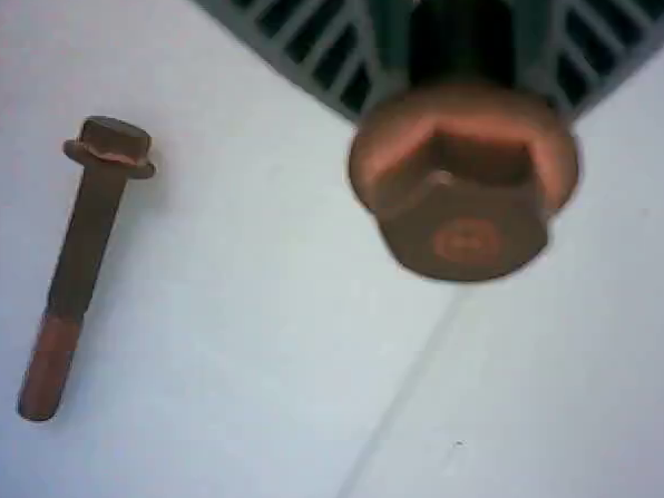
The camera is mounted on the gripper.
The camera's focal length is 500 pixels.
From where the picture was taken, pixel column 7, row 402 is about 24.9 centimeters away.
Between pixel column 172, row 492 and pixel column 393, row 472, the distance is 10.5 centimeters.
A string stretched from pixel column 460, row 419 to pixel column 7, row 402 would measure 22.1 centimeters.
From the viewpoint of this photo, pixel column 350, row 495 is 23.7 centimeters away.
